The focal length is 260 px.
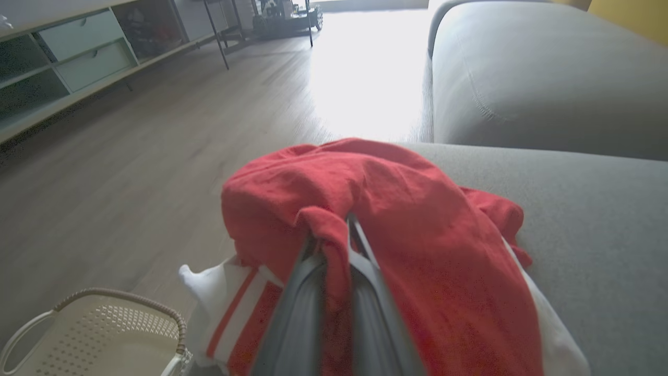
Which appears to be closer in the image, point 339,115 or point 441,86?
point 441,86

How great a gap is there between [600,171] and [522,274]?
239mm

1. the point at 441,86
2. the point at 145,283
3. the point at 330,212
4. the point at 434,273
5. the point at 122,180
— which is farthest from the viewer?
the point at 122,180

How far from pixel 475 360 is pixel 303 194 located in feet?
0.331

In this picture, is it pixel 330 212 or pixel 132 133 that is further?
pixel 132 133

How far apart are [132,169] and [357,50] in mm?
1674

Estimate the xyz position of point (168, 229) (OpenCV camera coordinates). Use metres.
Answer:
(-0.509, 0.095, 0.779)

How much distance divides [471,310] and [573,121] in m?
0.472

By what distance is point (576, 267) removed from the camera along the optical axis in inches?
7.14

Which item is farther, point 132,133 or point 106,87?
point 106,87

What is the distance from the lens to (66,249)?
0.746m

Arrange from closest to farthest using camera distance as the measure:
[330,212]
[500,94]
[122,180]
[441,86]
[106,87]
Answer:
[330,212], [500,94], [441,86], [122,180], [106,87]

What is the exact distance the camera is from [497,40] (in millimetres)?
647

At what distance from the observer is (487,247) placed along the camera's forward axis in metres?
0.128

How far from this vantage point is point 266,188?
0.112 meters

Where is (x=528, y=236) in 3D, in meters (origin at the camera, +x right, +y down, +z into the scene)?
(0.161, 0.031, 0.206)

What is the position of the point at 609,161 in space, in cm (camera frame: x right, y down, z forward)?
(31.8, -4.3, 27.7)

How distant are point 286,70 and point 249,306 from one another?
6.029ft

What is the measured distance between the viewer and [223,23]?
228.9 centimetres

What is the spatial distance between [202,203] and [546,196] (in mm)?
885

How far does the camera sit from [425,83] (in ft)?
4.584

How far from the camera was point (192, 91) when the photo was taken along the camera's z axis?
158.3 cm

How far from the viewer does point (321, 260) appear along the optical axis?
0.262 ft
